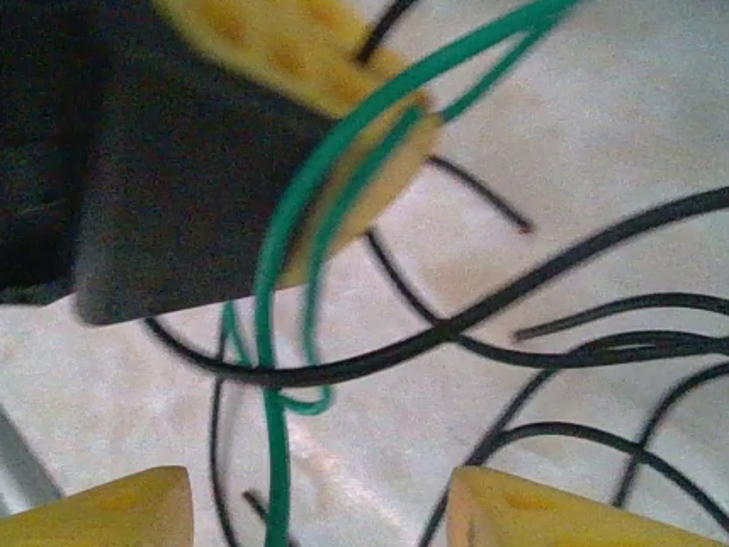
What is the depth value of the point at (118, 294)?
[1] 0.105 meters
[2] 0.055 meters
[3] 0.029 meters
1
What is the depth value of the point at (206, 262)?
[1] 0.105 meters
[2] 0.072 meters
1
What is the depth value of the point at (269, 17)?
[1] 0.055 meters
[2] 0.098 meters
2
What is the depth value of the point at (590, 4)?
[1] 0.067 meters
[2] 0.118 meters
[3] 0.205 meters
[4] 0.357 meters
3
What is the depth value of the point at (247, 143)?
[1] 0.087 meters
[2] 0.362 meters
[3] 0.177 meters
1
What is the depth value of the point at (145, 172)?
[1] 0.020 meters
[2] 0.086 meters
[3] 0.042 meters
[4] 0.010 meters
2
